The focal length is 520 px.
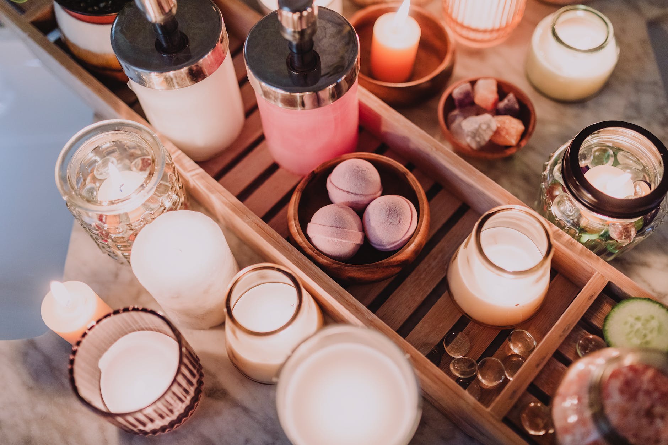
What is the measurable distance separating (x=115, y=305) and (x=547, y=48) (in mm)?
587

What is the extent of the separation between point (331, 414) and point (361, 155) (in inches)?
10.3

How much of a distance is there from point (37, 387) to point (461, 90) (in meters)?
0.57

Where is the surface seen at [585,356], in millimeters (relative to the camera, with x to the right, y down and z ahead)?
(183, 97, 374)

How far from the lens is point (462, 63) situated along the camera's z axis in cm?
69

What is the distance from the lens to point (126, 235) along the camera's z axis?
1.78 ft

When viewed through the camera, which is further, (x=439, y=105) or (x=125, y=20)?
(x=439, y=105)

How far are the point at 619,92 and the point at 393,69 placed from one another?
11.6 inches

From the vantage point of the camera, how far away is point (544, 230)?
46cm

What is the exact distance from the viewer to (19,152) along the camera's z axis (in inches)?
27.8

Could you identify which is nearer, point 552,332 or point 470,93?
point 552,332

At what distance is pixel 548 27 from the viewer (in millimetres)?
623

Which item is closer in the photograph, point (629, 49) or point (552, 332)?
point (552, 332)

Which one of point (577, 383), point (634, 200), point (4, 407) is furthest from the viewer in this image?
point (4, 407)

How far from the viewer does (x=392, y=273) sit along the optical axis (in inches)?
20.0

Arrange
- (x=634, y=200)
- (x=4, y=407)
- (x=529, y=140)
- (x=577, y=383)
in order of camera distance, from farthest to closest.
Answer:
(x=529, y=140) → (x=4, y=407) → (x=634, y=200) → (x=577, y=383)

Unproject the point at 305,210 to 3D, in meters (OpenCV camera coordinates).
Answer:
(-0.03, -0.01, 0.55)

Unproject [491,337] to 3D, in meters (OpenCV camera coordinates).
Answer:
(0.16, 0.12, 0.52)

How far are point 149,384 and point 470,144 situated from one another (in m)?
0.42

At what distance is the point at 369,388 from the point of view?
423mm

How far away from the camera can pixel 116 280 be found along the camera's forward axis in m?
0.59

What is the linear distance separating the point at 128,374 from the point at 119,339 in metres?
0.04

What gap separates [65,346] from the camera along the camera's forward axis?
559 millimetres
